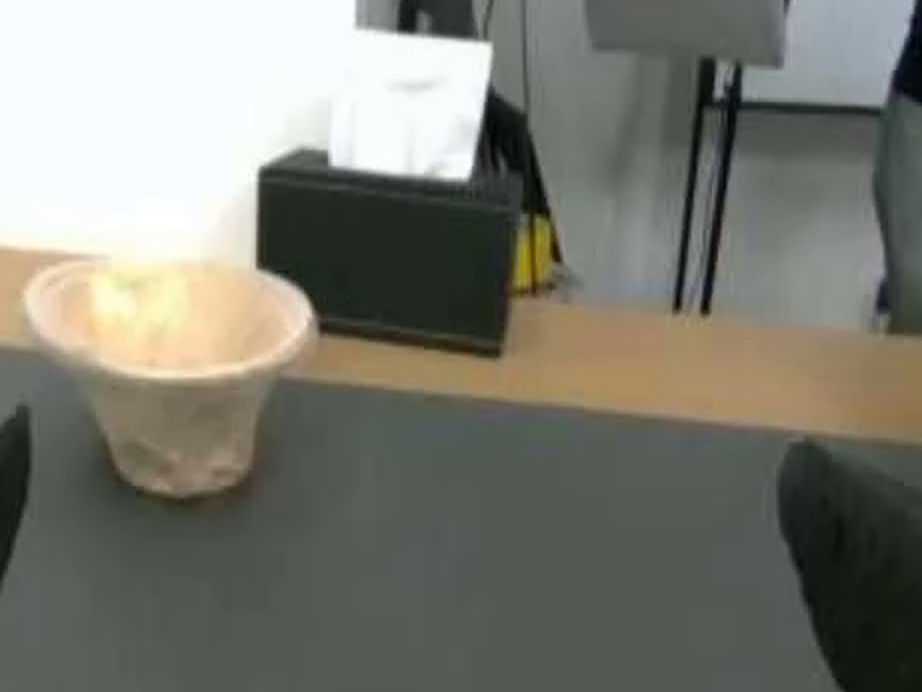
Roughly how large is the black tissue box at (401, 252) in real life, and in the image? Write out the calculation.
Physical span ≈ 19.5 cm
Endpoints: (259, 233), (513, 267)
Apparent span = √((513 - 259)² + (267 - 233)²) = 256 px
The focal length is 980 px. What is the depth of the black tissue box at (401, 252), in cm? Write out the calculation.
Distance from the camera = focal length × physical span / apparent span = 980 × 19.5 / 256 = 74.6 cm
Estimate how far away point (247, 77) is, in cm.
90.1
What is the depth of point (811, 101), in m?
2.713
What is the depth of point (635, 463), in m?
0.586
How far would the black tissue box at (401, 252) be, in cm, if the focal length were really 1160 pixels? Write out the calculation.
Distance from the camera = focal length × physical span / apparent span = 1160 × 19.5 / 256 = 88.4 cm
